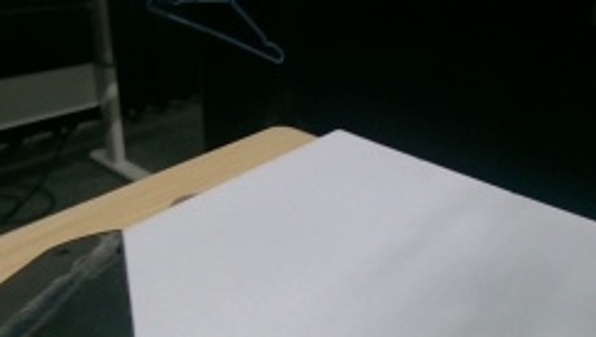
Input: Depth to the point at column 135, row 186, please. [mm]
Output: 602 millimetres from the camera.
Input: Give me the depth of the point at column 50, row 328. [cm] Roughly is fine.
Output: 7 centimetres, roughly.
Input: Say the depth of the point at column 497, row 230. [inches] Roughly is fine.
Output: Close to 21 inches.
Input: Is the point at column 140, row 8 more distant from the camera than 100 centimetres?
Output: Yes
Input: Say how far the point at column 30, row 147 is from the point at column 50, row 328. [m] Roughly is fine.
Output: 2.35 metres or so.
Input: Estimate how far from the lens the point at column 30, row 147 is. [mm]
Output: Close to 2184 millimetres.
